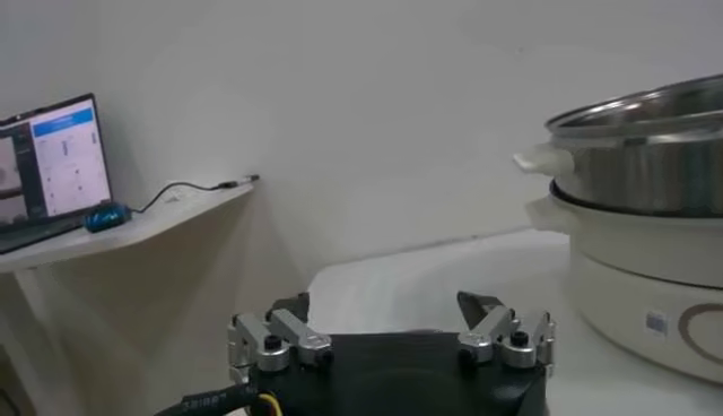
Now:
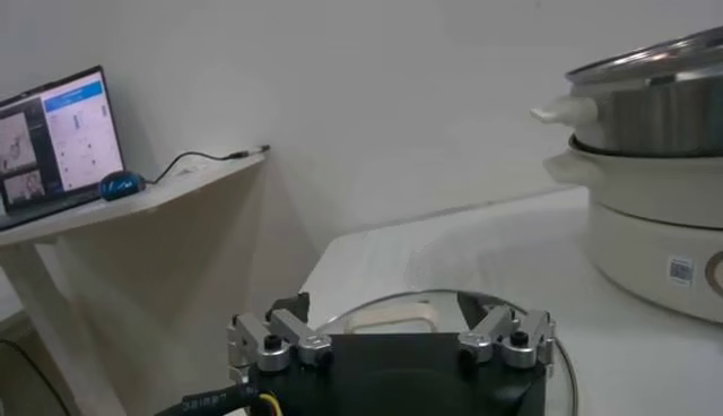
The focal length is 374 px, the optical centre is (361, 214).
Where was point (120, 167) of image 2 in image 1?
[107, 195]
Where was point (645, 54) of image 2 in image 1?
[620, 103]
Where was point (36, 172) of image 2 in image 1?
[21, 196]
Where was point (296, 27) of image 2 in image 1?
[288, 62]
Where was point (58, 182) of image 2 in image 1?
[42, 207]
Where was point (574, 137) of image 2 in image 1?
[554, 183]
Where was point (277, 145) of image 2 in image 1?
[266, 175]
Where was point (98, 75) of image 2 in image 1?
[90, 102]
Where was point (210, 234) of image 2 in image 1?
[196, 262]
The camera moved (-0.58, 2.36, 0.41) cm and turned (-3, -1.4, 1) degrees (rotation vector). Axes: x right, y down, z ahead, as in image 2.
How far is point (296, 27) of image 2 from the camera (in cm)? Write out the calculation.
Same point in image 1: (288, 62)
Lens distortion: small
With the camera's turn undone = (288, 62) rotated by (3, 1.4, -1) degrees = (293, 41)
Shift in y = 41 − 27 = 14 px
Pixels from centre = 41 − 214 = -173 px
Depth = (focal length × move down − pixels from centre × move ahead) / shift = (374 × 2.36 − (-173) × 0.41) / 14 = (882.64 − (-70.93)) / 14 = 953.57 / 14 = 68.1 cm
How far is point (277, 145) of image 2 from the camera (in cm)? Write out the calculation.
Same point in image 1: (266, 175)
Lens distortion: small
With the camera's turn undone = (266, 175) rotated by (3, 1.4, -1) degrees = (274, 157)
Shift in y = 157 − 145 = 12 px
Pixels from centre = 157 − 214 = -57 px
Depth = (focal length × move down − pixels from centre × move ahead) / shift = (374 × 2.36 − (-57) × 0.41) / 12 = (882.64 − (-23.37)) / 12 = 906.01 / 12 = 75.5 cm
